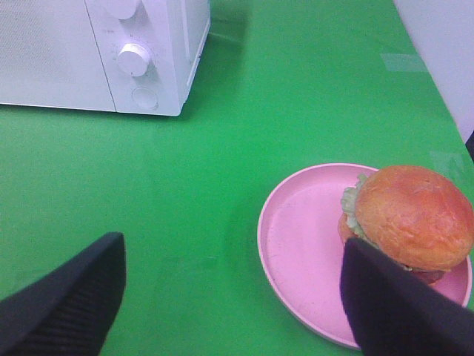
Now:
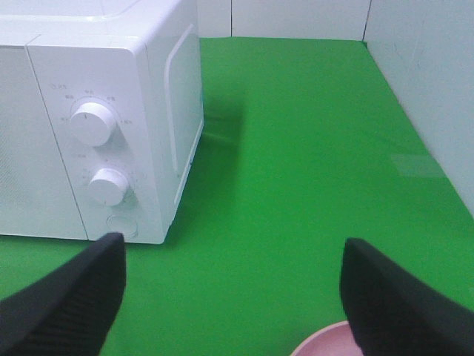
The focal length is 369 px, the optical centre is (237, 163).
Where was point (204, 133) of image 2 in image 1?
[210, 33]
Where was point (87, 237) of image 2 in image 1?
[115, 109]
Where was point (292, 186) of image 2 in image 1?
[289, 77]
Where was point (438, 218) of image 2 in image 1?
[414, 102]
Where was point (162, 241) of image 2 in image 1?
[178, 113]
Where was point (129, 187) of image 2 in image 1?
[151, 61]
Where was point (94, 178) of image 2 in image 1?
[122, 50]
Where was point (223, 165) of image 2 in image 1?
[228, 60]
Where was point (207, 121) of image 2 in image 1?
[213, 22]
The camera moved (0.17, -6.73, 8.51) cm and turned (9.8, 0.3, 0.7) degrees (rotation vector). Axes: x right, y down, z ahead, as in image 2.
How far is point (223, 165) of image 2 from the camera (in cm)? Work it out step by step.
Match in image 1: (228, 60)
Lens distortion: small
Corrected for the turn = (228, 60) rotated by (-9.8, -0.3, -0.7) degrees = (226, 126)
Parallax in y = 126 - 165 = -39 px
Pixels from centre = 126 - 163 = -37 px
Depth = (focal length * move down - pixels from centre * move ahead) / parallax = (369 * (-6.73) - (-37) * 8.51) / (-39) = (-2483.37 - (-314.87)) / (-39) = -2168.5 / (-39) = 55.6 cm
